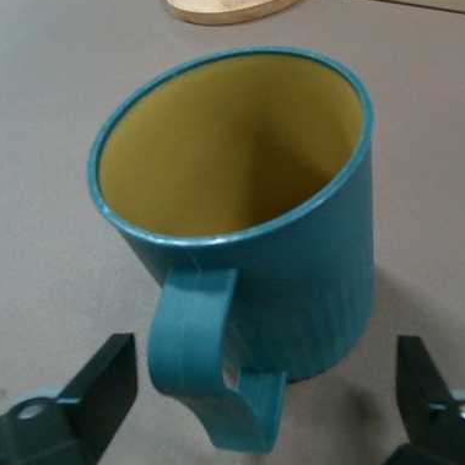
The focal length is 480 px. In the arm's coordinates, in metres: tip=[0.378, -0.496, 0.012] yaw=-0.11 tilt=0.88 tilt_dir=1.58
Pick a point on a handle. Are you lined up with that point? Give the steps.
Handle: at (241, 416)
Where the gripper would land if it went straight down: (266, 365)
Gap right in the image ≈ 0.000 m
Gap up in the image ≈ -0.026 m
Image right, in the arm's axes = (cos(yaw), sin(yaw)) = (cos(-0.11), sin(-0.11)) = (0.994, -0.110)
Image up, in the arm's axes = (-sin(yaw), cos(yaw)) = (0.110, 0.994)
Move = gap right · image right + gap up · image up = 0.000 · (0.994, -0.110) + (-0.026) · (0.110, 0.994) = (-0.003, -0.026) m
Target = tip + move = (0.378, -0.496) + (-0.003, -0.026) = (0.375, -0.522) m
Length of the move = √((-0.003)² + (-0.026)²) = 0.026 m
Lined up (within 0.02 m)? 0.026 ≥ 0.02, so no
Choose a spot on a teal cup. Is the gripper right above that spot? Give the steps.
Teal cup: at (231, 168)
Where the gripper would land if it went straight down: (266, 365)
Gap right in the image ≈ -0.010 m
Gap up in the image ≈ 0.066 m
Image right, in the arm's axes = (cos(yaw), sin(yaw)) = (cos(-0.11), sin(-0.11)) = (0.994, -0.110)
Image up, in the arm's axes = (-sin(yaw), cos(yaw)) = (0.110, 0.994)
Move = gap right · image right + gap up · image up = -0.010 · (0.994, -0.110) + 0.066 · (0.110, 0.994) = (-0.003, 0.067) m
Target = tip + move = (0.378, -0.496) + (-0.003, 0.067) = (0.375, -0.429) m
Length of the move = √((-0.003)² + 0.067²) = 0.067 m
Lined up (within 0.02 m)? 0.067 ≥ 0.02, so no
